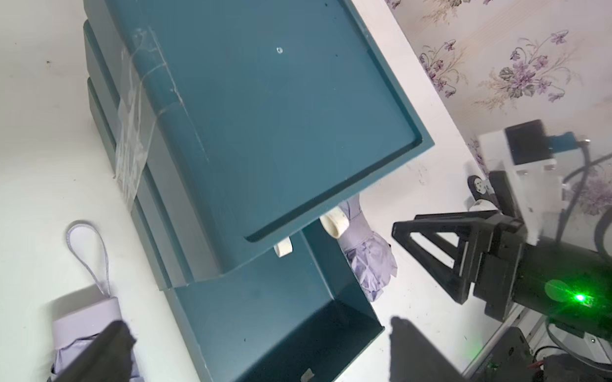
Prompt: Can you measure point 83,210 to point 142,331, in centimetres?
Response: They're about 12.9 cm apart.

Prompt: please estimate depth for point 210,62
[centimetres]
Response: Roughly 18.4 cm.

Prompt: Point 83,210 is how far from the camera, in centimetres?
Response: Approximately 32.3 cm.

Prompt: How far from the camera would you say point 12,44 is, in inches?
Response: Around 12.6 in.

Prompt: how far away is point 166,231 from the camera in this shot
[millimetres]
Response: Its depth is about 225 mm.

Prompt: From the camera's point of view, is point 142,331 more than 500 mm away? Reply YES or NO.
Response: NO

